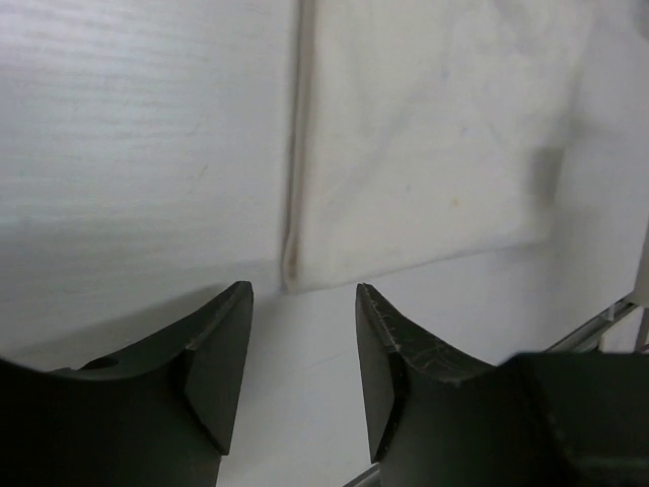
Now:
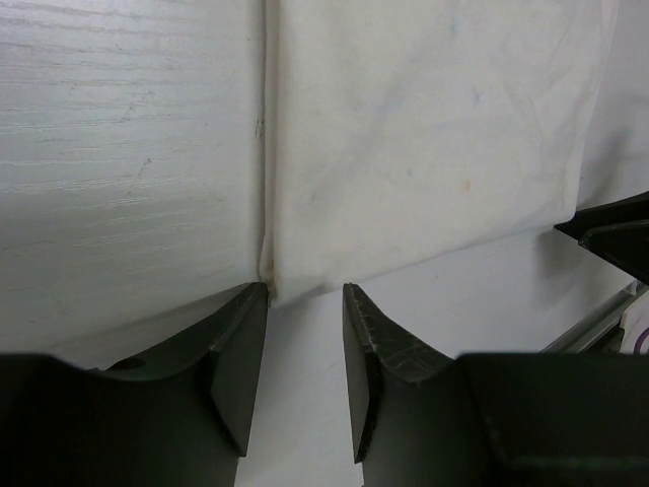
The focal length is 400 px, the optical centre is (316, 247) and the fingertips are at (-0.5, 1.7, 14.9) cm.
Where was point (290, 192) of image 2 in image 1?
[313, 198]
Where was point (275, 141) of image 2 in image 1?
[300, 158]
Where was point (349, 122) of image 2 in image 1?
[362, 144]
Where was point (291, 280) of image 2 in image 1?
[310, 272]
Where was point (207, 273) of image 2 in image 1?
[238, 267]
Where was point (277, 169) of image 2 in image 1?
[301, 181]
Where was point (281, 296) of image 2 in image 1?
[299, 288]
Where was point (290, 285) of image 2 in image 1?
[308, 278]
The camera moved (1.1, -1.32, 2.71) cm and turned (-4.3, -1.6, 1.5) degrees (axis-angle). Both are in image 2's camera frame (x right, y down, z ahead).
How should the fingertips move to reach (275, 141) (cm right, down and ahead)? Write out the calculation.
In image 1: (300, 158)
Lens distortion: small
With the camera's turn undone = (300, 158) rotated by (4.3, 1.6, -1.5) degrees = (308, 126)
Parallax in x = 308 - 275 = 33 px
Pixels from centre = 308 - 316 = -8 px
Depth = (focal length * move right - pixels from centre * move ahead) / parallax = (400 * 1.1 - (-8) * 2.71) / 33 = (440 - (-21.68)) / 33 = 461.68 / 33 = 14.0 cm
Right of the camera = (x - centre x) * depth / focal length = (275 - 316) * 14.0 / 400 = -1.4 cm
Down from the camera = (y - centre y) * depth / focal length = (141 - 247) * 14.0 / 400 = -3.7 cm
Offset = (right, down, depth) - fingertips = (-1.4, -3.7, 14.0) - (-0.5, 1.7, 14.9) = (-0.9, -5.4, -0.9) cm
Between the fingers? no
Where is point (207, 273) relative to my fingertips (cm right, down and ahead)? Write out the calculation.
In image 1: (238, 267)
Lens distortion: small
With the camera's turn undone = (238, 267) rotated by (4.3, 1.6, -1.5) degrees = (250, 239)
Parallax in x = 250 - 207 = 43 px
Pixels from centre = 250 - 316 = -66 px
Depth = (focal length * move right - pixels from centre * move ahead) / parallax = (400 * 1.1 - (-66) * 2.71) / 43 = (440 - (-178.86)) / 43 = 618.86 / 43 = 14.4 cm
Right of the camera = (x - centre x) * depth / focal length = (207 - 316) * 14.4 / 400 = -3.9 cm
Down from the camera = (y - centre y) * depth / focal length = (273 - 247) * 14.4 / 400 = 0.9 cm
Offset = (right, down, depth) - fingertips = (-3.9, 0.9, 14.4) - (-0.5, 1.7, 14.9) = (-3.4, -0.8, -0.5) cm
Between the fingers? maybe
